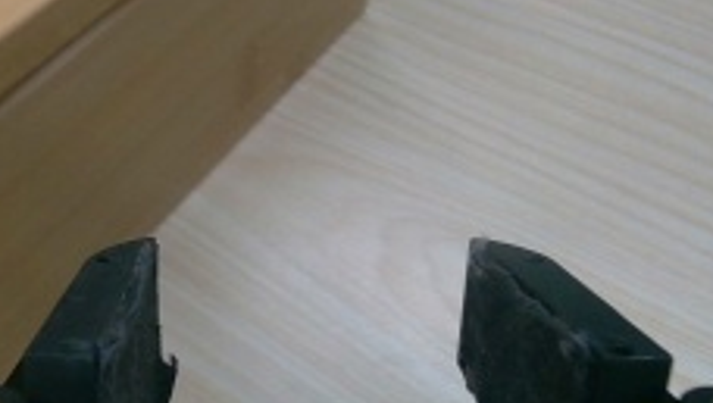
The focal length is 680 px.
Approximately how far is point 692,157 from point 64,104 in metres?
0.188

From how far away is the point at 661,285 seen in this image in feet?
0.652

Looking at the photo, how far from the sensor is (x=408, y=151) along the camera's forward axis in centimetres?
21.8

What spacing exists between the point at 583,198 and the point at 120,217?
0.135 meters

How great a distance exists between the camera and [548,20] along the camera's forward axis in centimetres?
26.1

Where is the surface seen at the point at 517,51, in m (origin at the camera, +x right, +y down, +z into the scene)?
(0.054, -0.051, 0.250)

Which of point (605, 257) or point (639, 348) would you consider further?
point (605, 257)

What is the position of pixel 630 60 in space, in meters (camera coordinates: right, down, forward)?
(0.092, -0.048, 0.252)

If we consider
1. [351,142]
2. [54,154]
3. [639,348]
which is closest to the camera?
[639,348]

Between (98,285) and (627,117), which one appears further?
(627,117)

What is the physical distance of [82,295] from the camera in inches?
3.14

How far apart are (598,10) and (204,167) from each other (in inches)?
6.24

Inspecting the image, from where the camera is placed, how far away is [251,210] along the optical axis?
199mm

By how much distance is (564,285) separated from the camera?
8.6 centimetres

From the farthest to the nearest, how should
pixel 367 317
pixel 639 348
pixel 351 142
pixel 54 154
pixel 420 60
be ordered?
pixel 420 60 > pixel 351 142 > pixel 367 317 > pixel 54 154 > pixel 639 348

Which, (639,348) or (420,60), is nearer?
(639,348)

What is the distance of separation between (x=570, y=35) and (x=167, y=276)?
0.546ft

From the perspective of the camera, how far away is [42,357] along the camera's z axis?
2.60 inches

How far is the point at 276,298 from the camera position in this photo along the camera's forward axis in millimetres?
183

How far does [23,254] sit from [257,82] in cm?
9.1

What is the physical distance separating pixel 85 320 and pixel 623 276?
0.536ft

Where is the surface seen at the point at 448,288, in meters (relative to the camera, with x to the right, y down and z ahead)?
(0.024, 0.024, 0.191)

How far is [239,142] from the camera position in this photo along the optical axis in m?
0.213
